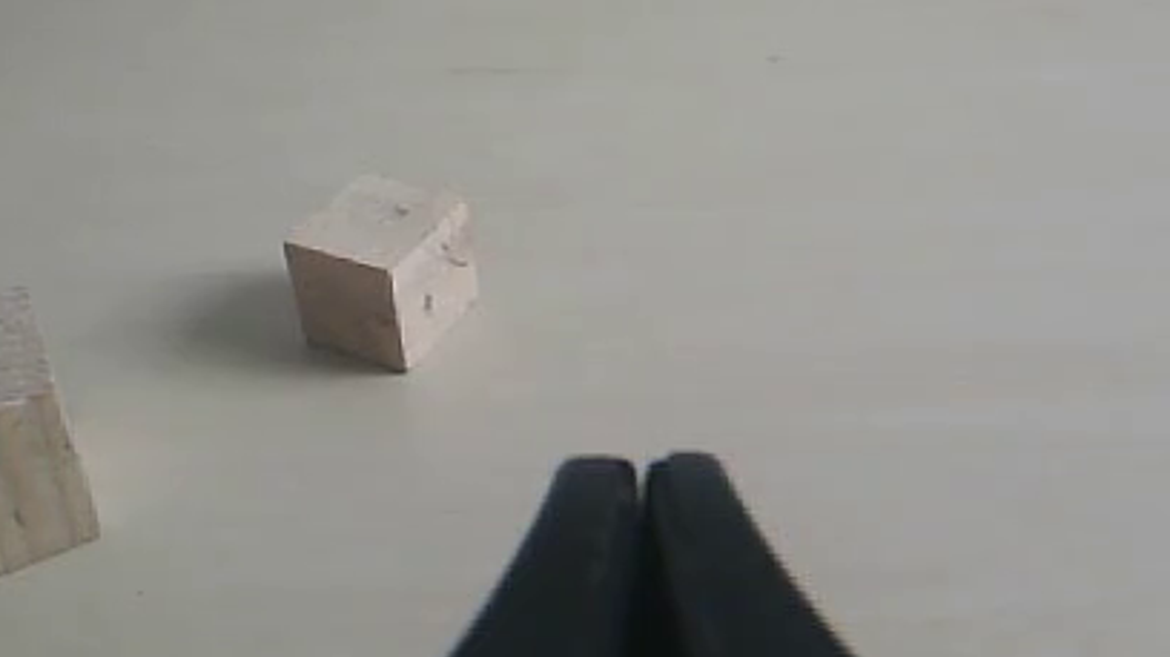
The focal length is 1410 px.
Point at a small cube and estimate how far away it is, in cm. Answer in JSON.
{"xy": [385, 271], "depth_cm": 40.0}
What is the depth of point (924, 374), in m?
0.412
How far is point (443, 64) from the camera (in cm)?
58.9
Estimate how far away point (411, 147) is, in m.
0.532
